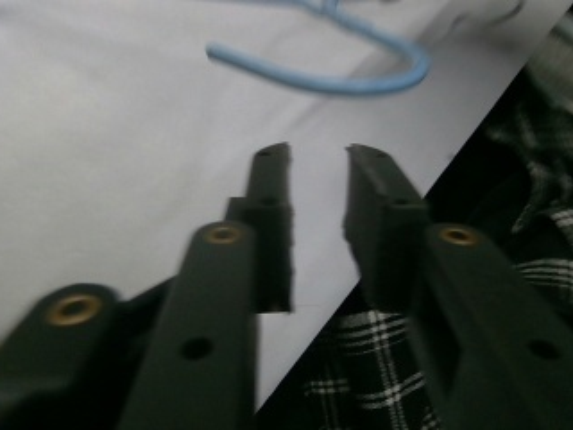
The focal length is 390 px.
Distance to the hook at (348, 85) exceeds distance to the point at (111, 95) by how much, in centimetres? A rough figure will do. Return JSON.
{"result_cm": 3}
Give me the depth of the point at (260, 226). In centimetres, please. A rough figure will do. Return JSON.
{"result_cm": 9}
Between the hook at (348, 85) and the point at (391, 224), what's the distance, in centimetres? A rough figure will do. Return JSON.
{"result_cm": 16}
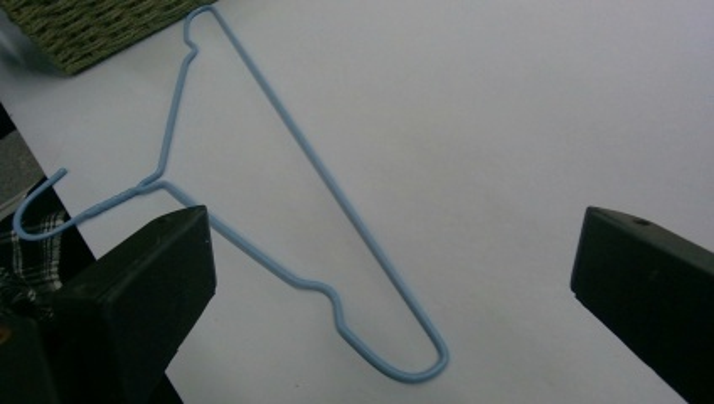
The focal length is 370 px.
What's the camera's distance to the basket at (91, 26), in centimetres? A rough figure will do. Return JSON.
{"result_cm": 32}
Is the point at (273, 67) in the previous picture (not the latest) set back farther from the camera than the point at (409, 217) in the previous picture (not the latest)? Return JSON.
{"result": true}
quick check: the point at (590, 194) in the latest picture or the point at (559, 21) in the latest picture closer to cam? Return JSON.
{"result": "point at (590, 194) in the latest picture"}
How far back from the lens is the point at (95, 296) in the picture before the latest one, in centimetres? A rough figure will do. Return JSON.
{"result_cm": 7}
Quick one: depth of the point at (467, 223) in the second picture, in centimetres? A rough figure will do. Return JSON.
{"result_cm": 22}
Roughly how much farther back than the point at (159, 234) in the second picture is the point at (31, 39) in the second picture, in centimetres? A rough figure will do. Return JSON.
{"result_cm": 23}
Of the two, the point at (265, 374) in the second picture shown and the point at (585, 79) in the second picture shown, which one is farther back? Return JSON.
{"result": "point at (585, 79) in the second picture shown"}
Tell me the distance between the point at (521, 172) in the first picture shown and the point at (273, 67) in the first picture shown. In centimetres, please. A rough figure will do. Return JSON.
{"result_cm": 19}
